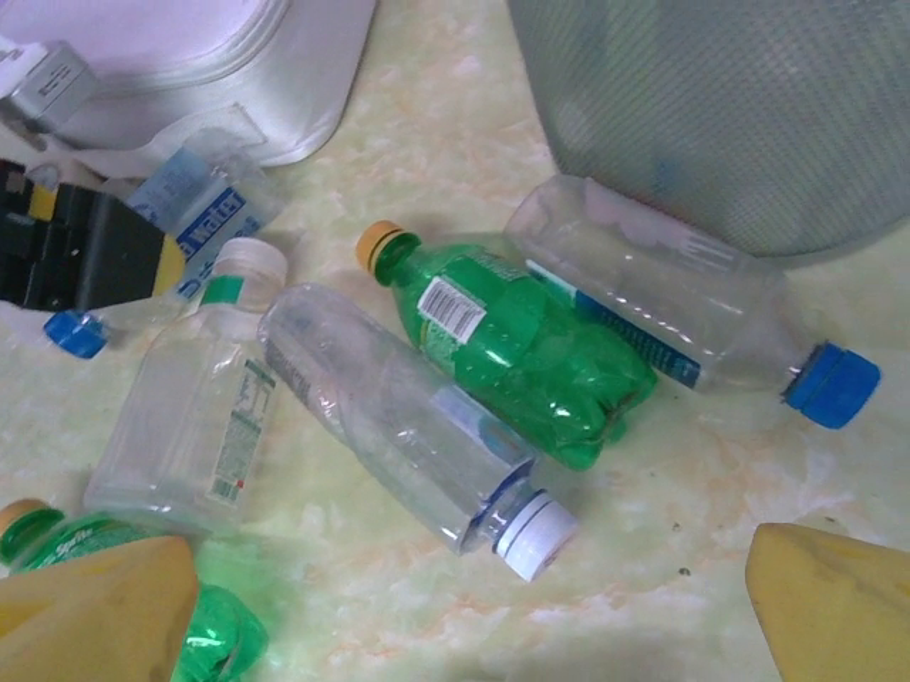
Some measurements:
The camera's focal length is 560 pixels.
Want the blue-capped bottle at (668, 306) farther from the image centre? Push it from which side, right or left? Left
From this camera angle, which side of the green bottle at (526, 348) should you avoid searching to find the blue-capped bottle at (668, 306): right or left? Left
